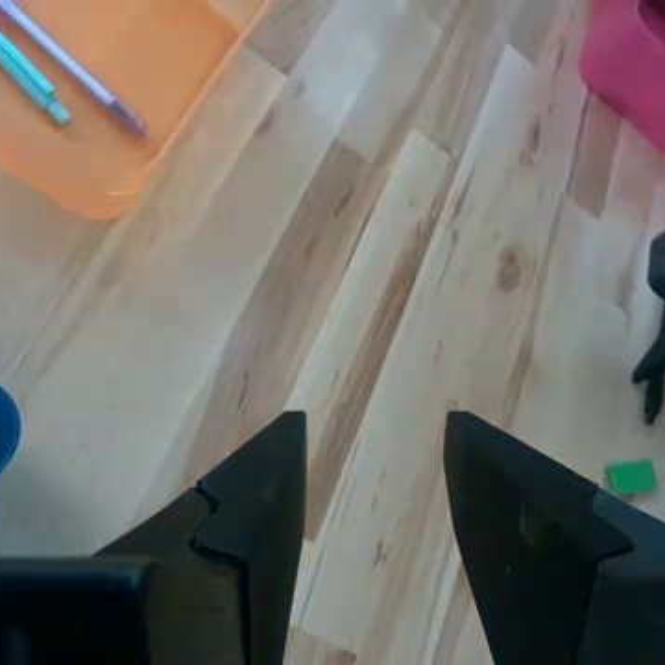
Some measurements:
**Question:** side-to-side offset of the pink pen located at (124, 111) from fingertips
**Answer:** left by 12.1 cm

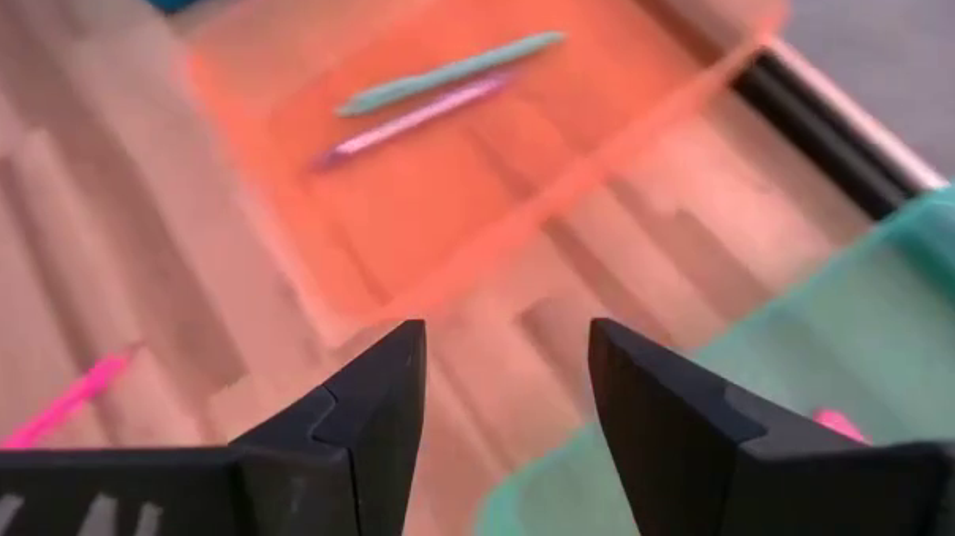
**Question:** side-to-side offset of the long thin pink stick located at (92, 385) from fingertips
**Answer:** left by 22.6 cm

